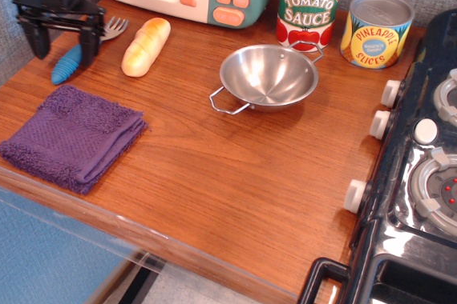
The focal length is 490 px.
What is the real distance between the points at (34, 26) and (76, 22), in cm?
4.6
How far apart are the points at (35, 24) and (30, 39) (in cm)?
2.0
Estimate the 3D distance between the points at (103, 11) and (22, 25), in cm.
9.1
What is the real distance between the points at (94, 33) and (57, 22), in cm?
4.2
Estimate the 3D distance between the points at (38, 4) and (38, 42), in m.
0.045
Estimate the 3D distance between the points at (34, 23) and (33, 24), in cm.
0.2
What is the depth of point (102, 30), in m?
0.517
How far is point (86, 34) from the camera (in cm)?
51.3
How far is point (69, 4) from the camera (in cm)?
50.6
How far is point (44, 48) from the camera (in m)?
0.553
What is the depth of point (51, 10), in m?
0.502
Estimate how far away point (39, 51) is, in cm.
54.3
